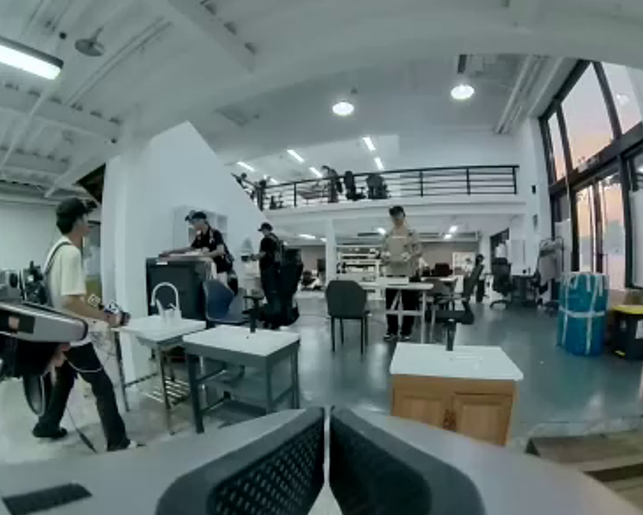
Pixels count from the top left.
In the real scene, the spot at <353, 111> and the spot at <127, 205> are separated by 6.0 m, point to point.
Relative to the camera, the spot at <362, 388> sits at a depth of 1.9 m.
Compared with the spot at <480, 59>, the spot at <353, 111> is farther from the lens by 2.3 m.
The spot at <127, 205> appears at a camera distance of 2.3 m.
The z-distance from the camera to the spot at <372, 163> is 7.4 m.
